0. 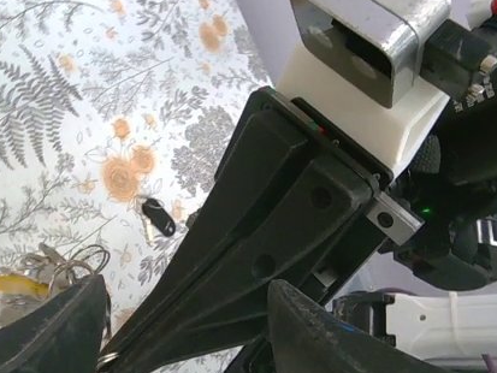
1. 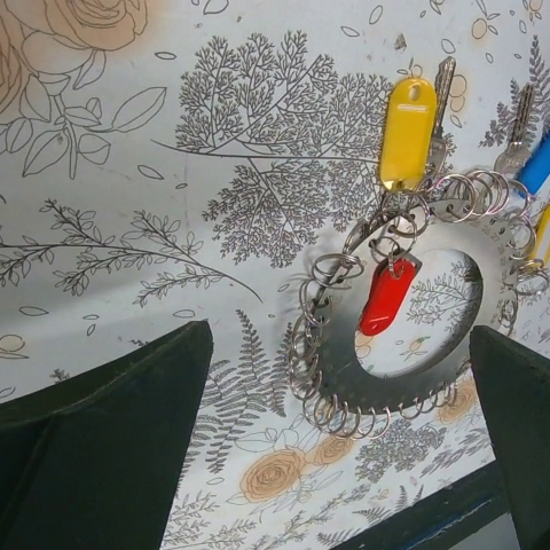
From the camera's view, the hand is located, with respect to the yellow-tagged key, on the left.
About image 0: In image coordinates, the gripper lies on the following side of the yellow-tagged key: right.
